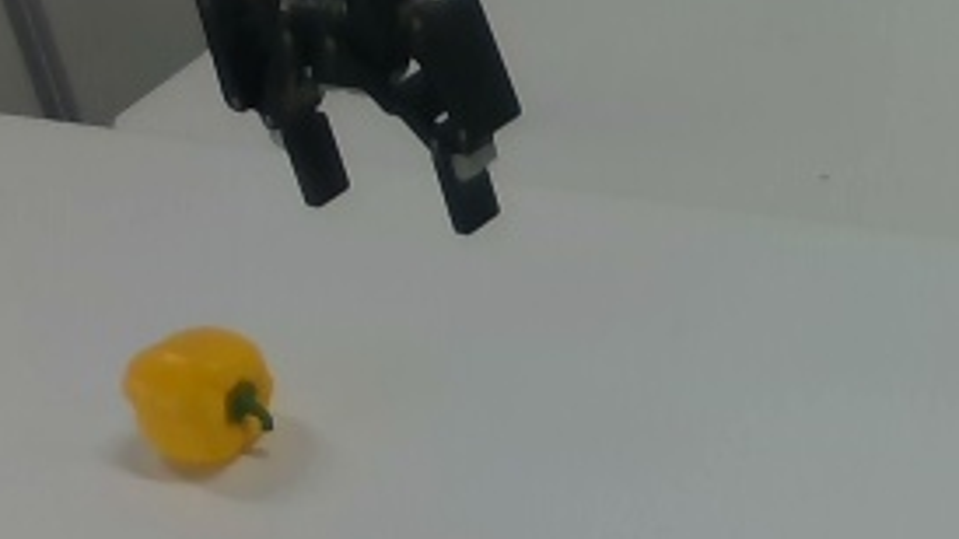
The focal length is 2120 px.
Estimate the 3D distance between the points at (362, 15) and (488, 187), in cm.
8.5
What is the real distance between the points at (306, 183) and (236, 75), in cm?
5.4
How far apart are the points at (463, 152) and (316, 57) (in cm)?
7.5
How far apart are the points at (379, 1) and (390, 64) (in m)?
0.029
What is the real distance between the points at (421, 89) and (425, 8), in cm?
4.5
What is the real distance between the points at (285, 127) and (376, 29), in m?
0.096
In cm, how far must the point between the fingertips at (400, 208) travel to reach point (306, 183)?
4.6
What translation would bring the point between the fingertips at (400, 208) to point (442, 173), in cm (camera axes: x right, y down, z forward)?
2.5, -1.1, -4.9
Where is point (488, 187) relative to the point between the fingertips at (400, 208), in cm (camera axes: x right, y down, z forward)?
4.2, -0.6, -4.1
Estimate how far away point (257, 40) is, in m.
0.901
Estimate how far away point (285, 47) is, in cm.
85.6
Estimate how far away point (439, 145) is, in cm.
84.1
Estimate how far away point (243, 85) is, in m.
0.902
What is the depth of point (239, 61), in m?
0.896
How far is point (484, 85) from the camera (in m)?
0.837
